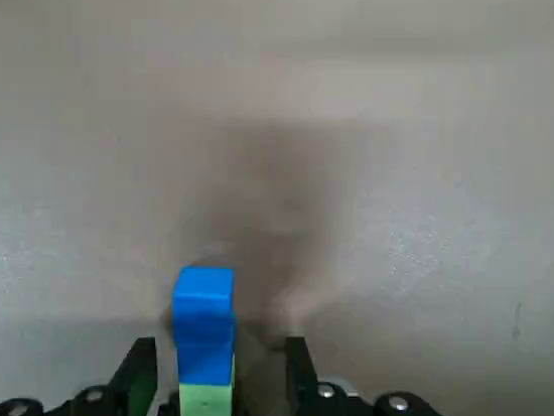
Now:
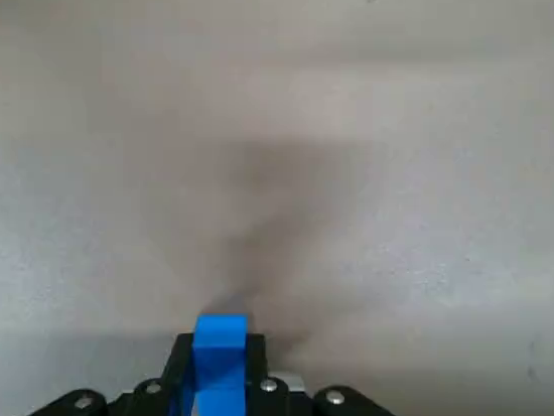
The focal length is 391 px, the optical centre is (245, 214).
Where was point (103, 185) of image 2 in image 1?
[64, 124]
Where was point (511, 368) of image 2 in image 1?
[496, 327]
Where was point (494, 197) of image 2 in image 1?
[486, 143]
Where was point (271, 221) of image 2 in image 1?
[248, 166]
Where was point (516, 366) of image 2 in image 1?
[501, 325]
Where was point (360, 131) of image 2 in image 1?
[345, 66]
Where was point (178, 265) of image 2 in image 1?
[148, 214]
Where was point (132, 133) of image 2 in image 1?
[95, 64]
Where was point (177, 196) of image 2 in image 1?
[146, 137]
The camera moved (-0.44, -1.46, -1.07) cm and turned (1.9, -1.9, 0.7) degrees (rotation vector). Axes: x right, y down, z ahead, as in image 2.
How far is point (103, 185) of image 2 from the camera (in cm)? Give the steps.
Same point in image 1: (64, 124)
Lens distortion: small
With the camera's turn undone = (64, 124) rotated by (-1.9, 1.9, -0.7) degrees = (80, 141)
Parallax in y = 141 - 185 = -44 px
Pixels from centre = 141 - 214 = -73 px
Depth = (focal length * move down - pixels from centre * move ahead) / parallax = (391 * (-1.46) - (-73) * (-1.07)) / (-44) = (-570.86 - 78.11) / (-44) = -648.97 / (-44) = 14.7 cm
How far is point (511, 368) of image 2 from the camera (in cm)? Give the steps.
Same point in image 1: (496, 327)
Lens distortion: small
With the camera's turn undone = (496, 327) rotated by (-1.9, 1.9, -0.7) degrees = (519, 341)
Parallax in y = 341 - 368 = -27 px
Pixels from centre = 341 - 214 = 127 px
Depth = (focal length * move down - pixels from centre * move ahead) / parallax = (391 * (-1.46) - 127 * (-1.07)) / (-27) = (-570.86 - (-135.89)) / (-27) = -434.97 / (-27) = 16.1 cm
